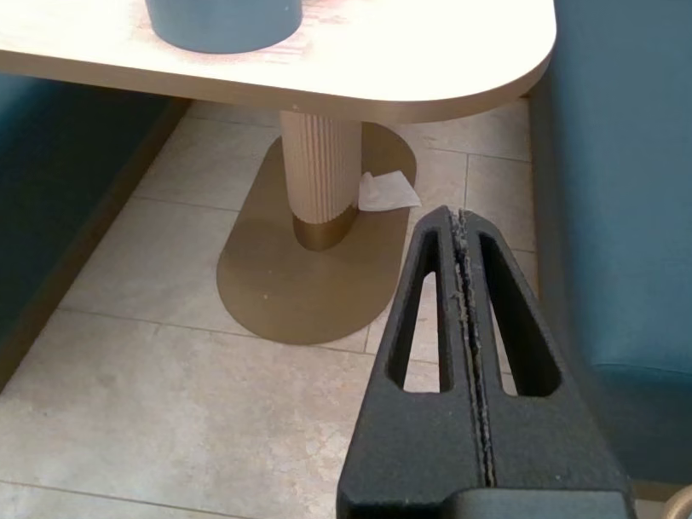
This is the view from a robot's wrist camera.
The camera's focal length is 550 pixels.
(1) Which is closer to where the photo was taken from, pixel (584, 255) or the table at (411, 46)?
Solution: table at (411, 46)
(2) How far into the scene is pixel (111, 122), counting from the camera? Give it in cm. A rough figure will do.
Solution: 119
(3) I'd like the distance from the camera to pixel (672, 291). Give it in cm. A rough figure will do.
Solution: 64
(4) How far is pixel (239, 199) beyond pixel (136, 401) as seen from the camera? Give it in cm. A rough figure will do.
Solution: 31
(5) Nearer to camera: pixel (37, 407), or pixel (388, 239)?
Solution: pixel (37, 407)
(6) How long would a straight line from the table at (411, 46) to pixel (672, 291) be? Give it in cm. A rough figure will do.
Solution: 46
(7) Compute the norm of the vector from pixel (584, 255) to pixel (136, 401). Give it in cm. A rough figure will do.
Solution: 82
